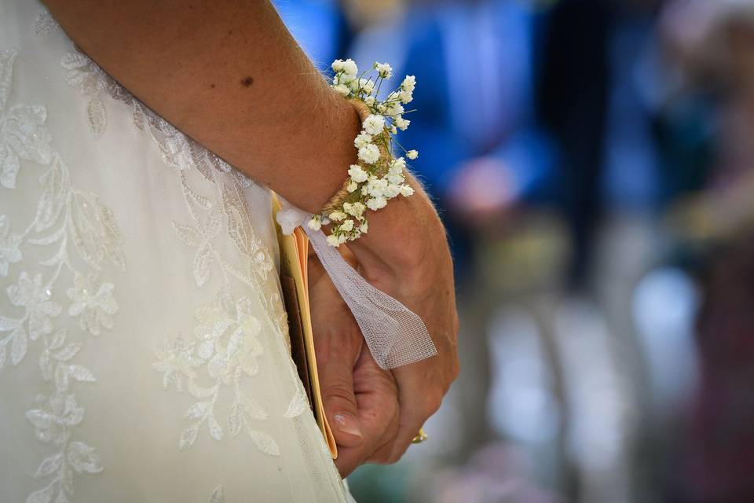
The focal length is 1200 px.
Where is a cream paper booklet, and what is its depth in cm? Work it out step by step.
Pixel: (301, 317)
Edge pixels: (275, 197), (334, 457)
Apparent span = √((334 − 275)² + (457 − 197)²) = 267 px
Actual span ≈ 13.7 cm
Distance = focal length × actual span ÷ apparent span = 1200 × 13.7 ÷ 267 = 61.6 cm
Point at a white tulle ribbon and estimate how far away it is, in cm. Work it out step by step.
Pixel: (367, 302)
Edge pixels: (280, 201), (419, 360)
Apparent span = √((419 − 280)² + (360 − 201)²) = 211 px
Actual span ≈ 11.3 cm
Distance = focal length × actual span ÷ apparent span = 1200 × 11.3 ÷ 211 = 64.3 cm
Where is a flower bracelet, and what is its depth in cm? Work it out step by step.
Pixel: (370, 150)
Edge pixels: (353, 240), (384, 64)
Apparent span = √((384 − 353)² + (240 − 64)²) = 179 px
Actual span ≈ 9.2 cm
Distance = focal length × actual span ÷ apparent span = 1200 × 9.2 ÷ 179 = 61.7 cm
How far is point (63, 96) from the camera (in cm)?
53.8
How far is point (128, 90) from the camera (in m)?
0.554
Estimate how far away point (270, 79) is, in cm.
55.8
